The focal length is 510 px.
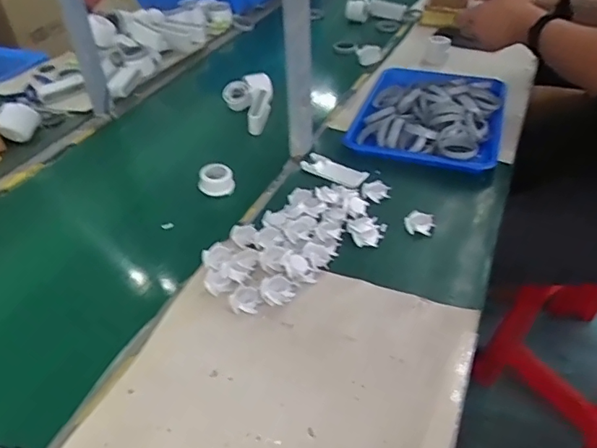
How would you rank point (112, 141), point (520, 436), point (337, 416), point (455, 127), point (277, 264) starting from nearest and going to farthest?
point (337, 416) < point (277, 264) < point (455, 127) < point (112, 141) < point (520, 436)

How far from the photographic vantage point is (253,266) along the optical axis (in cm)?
63.6

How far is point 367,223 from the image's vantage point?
2.264 ft

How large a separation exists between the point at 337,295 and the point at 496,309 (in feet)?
2.172

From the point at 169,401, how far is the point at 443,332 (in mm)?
304

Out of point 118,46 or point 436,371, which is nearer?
point 436,371

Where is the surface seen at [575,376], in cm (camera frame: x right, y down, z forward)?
(72.9, 40.0, 133.4)

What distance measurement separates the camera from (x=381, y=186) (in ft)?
2.508

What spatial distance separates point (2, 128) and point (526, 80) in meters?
0.995

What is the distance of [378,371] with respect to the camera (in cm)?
53.3

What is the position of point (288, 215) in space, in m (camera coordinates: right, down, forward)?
(-0.015, -0.012, 0.713)

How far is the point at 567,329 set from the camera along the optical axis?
140.5cm

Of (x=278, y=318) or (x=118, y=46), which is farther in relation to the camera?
(x=118, y=46)

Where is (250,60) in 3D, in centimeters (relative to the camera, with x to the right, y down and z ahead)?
(-12.6, -42.9, 132.7)

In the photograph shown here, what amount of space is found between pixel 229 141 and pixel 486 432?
2.910ft

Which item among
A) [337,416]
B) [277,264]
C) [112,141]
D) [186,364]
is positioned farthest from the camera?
[112,141]

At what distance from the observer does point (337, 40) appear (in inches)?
50.65

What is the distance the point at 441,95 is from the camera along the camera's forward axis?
0.873 metres

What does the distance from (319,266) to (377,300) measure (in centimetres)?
8.4

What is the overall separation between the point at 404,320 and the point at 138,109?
2.437ft

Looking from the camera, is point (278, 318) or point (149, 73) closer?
point (278, 318)

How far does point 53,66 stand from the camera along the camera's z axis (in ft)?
3.831

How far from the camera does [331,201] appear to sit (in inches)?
28.22
